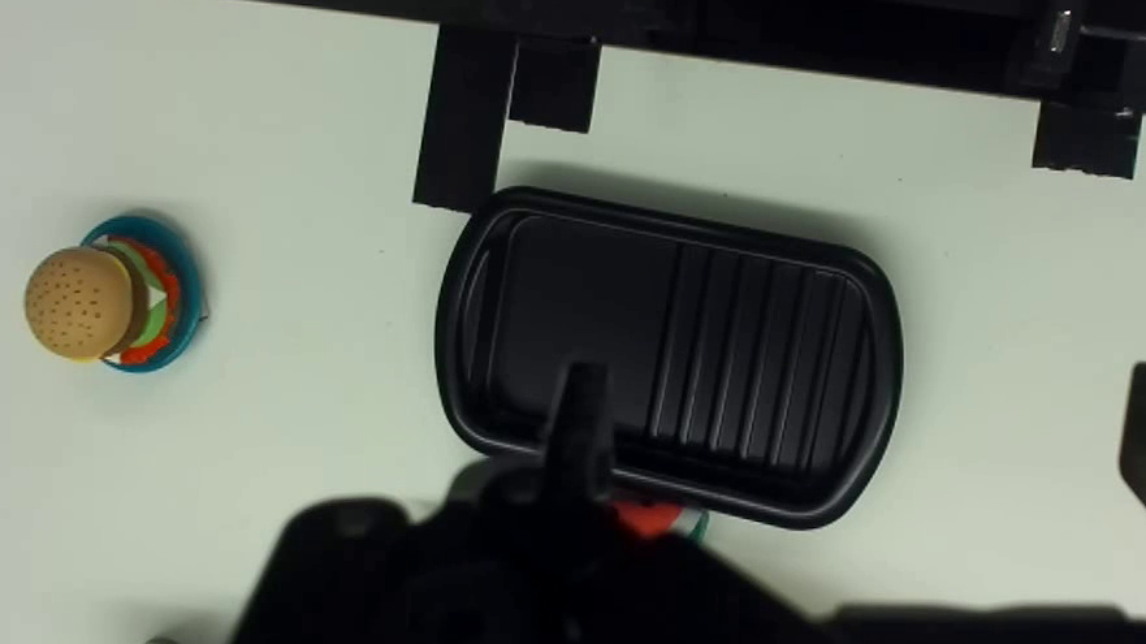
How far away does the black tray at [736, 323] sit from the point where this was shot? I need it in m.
0.534 m
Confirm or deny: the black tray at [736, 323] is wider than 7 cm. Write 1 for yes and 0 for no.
1
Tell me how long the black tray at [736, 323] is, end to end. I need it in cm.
25.7 cm
